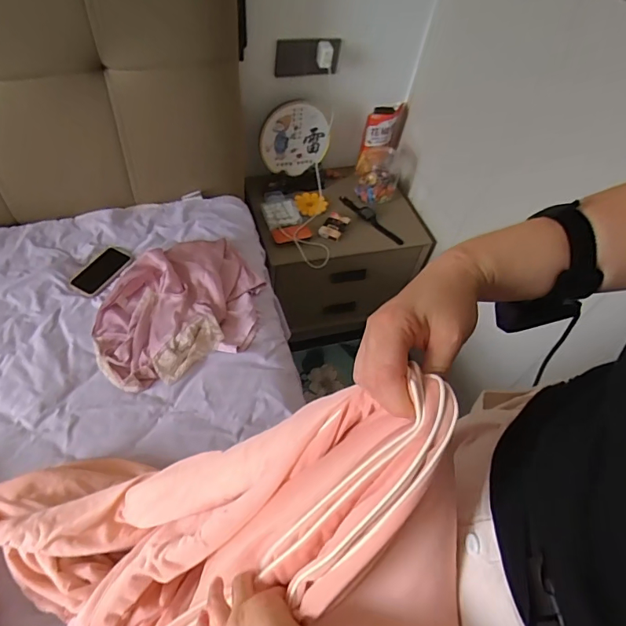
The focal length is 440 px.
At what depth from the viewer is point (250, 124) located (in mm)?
1314

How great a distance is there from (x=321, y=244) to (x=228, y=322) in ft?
1.477

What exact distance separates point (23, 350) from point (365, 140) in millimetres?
1161

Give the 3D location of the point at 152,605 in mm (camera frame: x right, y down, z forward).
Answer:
(-211, 384, 546)

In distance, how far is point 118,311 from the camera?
940mm

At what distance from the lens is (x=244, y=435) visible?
804 millimetres

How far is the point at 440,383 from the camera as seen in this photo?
12.58 inches

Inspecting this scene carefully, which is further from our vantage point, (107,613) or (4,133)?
(4,133)

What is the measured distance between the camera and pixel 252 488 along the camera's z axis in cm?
48.6

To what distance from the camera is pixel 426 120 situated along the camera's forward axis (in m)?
1.383

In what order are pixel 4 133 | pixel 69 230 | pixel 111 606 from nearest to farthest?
pixel 111 606, pixel 4 133, pixel 69 230

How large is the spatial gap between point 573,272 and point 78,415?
80.3 centimetres

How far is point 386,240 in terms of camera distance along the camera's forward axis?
1.341 meters

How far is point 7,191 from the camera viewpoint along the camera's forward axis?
0.989 meters

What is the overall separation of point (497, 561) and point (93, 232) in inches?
41.28

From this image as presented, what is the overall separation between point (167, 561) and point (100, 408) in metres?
0.394

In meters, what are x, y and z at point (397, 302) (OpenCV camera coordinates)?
(0.061, -0.007, 0.343)

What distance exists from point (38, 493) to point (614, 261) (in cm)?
77.8

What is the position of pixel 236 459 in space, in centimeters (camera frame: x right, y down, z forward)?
(-9.3, 17.7, 52.0)

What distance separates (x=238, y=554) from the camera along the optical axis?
1.530 feet

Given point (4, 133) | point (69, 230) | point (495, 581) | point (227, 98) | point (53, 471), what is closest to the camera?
point (495, 581)

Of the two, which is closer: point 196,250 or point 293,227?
point 196,250

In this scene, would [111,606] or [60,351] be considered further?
[60,351]
